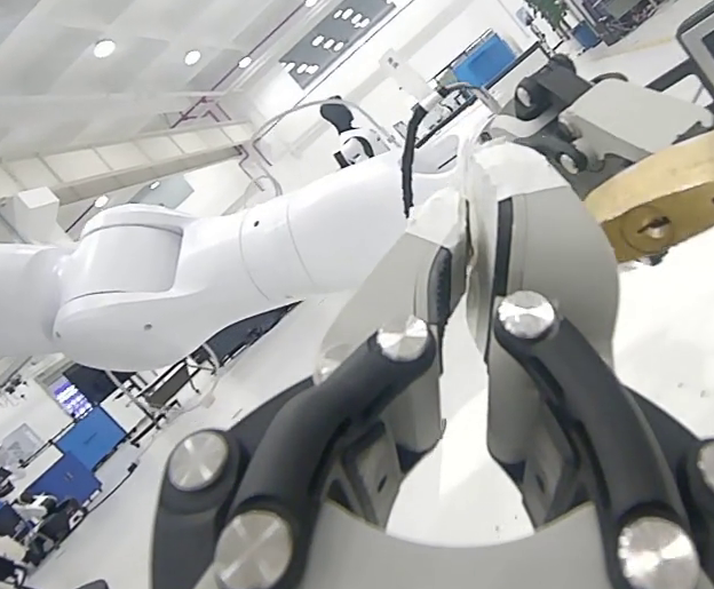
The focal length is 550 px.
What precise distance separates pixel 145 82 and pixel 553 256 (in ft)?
21.750

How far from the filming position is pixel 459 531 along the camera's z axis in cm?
48.8

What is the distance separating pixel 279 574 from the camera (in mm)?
67

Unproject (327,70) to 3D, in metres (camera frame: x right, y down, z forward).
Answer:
(-0.328, -2.606, 6.059)

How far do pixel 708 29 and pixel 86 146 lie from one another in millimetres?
6835

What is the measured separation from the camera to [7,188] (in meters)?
5.379

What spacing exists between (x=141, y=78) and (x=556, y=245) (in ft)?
21.451

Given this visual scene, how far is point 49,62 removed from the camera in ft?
15.376

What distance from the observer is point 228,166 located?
20.606 feet

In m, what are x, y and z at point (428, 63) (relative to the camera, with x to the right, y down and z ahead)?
(0.826, -2.631, 5.800)

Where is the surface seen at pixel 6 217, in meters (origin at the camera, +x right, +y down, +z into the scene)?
(-3.388, -0.754, 5.589)

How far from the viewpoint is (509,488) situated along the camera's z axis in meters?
0.470

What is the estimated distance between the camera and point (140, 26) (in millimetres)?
5060

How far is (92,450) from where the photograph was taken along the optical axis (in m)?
5.176

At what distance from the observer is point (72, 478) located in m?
5.077
